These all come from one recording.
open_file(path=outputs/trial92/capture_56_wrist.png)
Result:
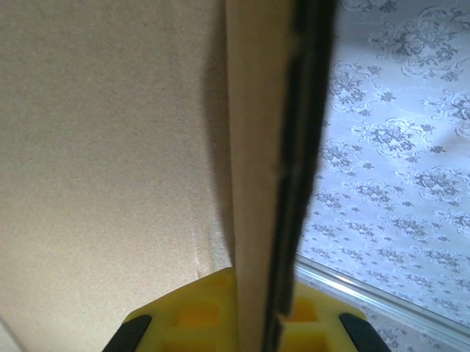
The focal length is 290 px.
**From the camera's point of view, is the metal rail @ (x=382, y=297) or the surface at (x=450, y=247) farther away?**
the metal rail @ (x=382, y=297)

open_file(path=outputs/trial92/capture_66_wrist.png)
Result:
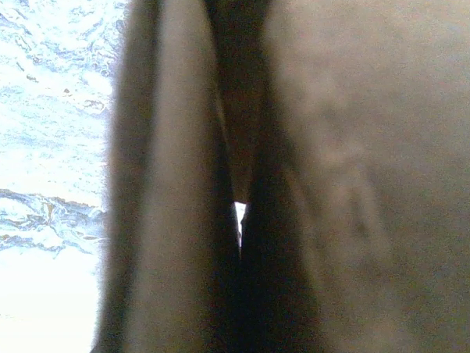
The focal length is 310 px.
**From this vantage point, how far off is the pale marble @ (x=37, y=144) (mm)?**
321 millimetres

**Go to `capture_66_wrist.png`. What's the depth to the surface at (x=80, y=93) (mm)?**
335 millimetres

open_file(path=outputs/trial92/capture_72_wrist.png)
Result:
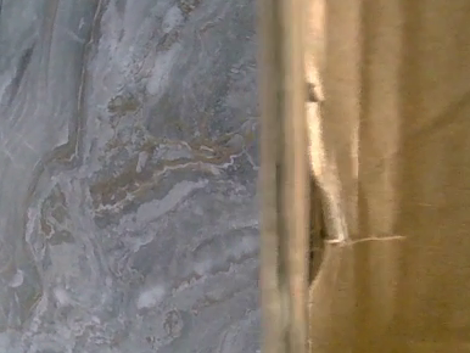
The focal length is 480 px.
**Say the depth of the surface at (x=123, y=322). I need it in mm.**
355 millimetres

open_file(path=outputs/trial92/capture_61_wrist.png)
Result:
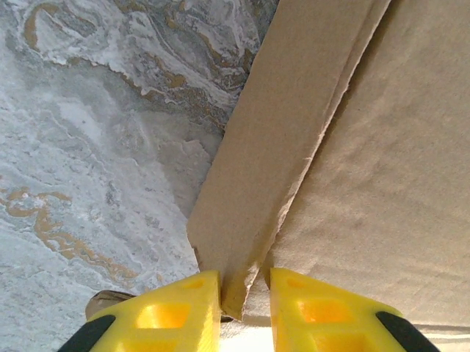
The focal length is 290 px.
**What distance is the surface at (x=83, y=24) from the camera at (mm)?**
90 millimetres

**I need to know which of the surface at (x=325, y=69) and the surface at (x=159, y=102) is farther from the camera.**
the surface at (x=159, y=102)

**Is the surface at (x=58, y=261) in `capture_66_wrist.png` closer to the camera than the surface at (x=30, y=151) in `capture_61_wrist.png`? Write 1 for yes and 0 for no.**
0

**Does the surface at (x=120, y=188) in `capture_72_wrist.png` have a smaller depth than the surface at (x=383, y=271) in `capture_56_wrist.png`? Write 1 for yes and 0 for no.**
1

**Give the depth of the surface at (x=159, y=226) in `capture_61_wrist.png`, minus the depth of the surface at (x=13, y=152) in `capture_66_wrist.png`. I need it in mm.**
-183 millimetres

